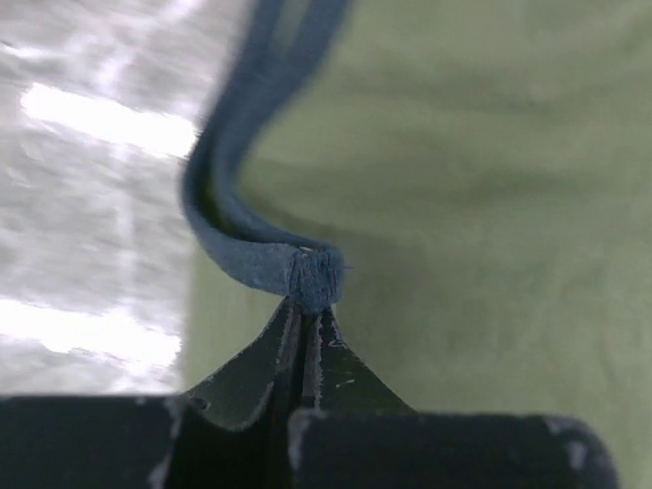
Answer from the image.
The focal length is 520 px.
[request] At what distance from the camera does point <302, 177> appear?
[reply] About 22.5 centimeters.
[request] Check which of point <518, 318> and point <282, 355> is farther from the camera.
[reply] Point <518, 318>.
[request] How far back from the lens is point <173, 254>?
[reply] About 22.5 centimeters.
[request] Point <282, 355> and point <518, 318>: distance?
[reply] About 17.7 centimeters.
